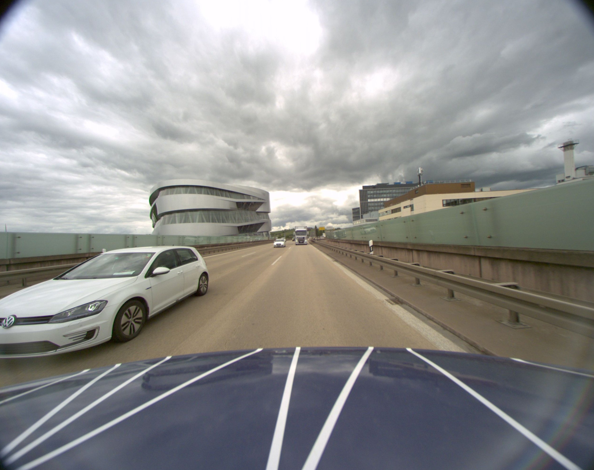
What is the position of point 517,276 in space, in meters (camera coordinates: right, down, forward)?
(4.16, 0.77, 4.01)

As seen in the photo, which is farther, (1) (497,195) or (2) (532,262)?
(1) (497,195)

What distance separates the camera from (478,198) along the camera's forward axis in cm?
6679

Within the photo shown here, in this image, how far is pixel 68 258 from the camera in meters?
10.2

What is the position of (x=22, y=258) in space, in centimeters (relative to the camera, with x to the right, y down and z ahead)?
(-1095, 97, 866)

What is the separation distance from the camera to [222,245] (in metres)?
30.1

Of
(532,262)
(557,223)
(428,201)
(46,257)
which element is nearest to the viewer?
(557,223)

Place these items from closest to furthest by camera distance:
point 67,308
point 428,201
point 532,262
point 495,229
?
point 67,308 < point 532,262 < point 495,229 < point 428,201

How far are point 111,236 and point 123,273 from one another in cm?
1052

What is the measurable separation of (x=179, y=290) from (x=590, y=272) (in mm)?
6938

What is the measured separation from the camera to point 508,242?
13.8 ft

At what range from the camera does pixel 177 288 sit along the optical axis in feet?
15.5

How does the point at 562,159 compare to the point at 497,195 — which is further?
the point at 562,159

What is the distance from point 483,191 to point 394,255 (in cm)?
7979

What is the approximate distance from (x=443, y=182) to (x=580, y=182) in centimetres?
4357

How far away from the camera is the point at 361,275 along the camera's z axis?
8.57m

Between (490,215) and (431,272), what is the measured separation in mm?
2794

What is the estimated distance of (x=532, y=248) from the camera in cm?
380

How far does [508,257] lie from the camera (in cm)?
418

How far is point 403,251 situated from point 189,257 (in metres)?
7.52

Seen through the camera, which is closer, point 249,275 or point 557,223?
point 557,223

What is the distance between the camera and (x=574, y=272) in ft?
10.1

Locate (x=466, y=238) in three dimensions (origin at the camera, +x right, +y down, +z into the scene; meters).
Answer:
(4.17, 0.10, 5.26)
